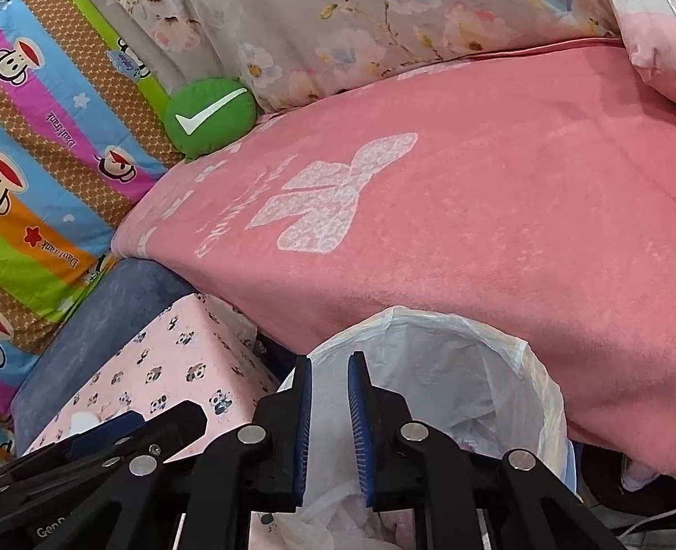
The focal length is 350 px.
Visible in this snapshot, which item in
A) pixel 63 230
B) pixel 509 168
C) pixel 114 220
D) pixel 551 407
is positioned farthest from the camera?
pixel 114 220

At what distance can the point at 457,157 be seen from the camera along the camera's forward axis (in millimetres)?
418

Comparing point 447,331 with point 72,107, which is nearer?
point 447,331

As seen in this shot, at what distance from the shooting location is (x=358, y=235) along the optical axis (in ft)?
1.309

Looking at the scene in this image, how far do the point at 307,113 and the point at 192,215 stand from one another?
0.432 meters

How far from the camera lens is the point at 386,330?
1.091 ft

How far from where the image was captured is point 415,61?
77.2cm

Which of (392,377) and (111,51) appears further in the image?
(111,51)

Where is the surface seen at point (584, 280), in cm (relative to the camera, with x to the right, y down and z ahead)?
(19.4, 0.3, 22.7)

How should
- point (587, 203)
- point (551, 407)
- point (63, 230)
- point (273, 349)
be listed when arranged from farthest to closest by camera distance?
point (63, 230) → point (273, 349) → point (587, 203) → point (551, 407)

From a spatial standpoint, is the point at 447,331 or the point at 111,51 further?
the point at 111,51

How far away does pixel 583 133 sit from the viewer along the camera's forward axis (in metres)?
0.325

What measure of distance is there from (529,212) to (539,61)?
0.475 metres

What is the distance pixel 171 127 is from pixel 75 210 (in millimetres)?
468

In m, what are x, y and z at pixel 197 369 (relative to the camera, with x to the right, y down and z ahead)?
(-0.186, 0.125, 0.427)

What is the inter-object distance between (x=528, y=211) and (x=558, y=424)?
0.659 feet

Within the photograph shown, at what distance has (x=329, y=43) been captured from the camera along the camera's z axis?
0.818 m

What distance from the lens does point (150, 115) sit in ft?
3.512

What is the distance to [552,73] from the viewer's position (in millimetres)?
458

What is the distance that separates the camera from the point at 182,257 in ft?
2.082

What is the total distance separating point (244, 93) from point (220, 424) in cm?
114.5

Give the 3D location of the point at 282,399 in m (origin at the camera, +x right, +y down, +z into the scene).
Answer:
(-0.016, 0.037, 0.098)

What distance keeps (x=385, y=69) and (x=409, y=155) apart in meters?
0.523
